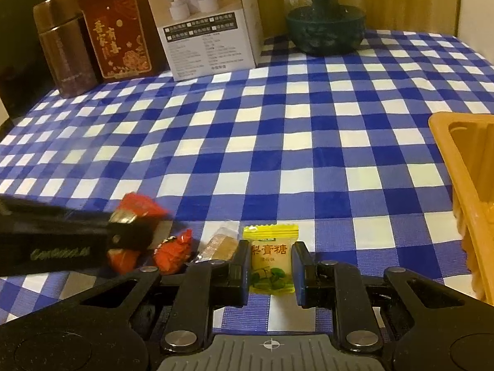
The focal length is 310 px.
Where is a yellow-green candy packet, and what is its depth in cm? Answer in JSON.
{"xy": [272, 240], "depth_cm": 14.3}
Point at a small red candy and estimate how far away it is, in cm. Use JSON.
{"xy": [175, 253], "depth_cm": 19.0}
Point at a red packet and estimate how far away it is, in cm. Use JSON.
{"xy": [140, 204], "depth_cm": 21.5}
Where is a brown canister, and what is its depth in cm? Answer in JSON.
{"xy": [64, 41], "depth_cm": 41.8}
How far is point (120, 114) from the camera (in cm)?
39.3
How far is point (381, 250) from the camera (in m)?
0.19
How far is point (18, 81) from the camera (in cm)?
66.2
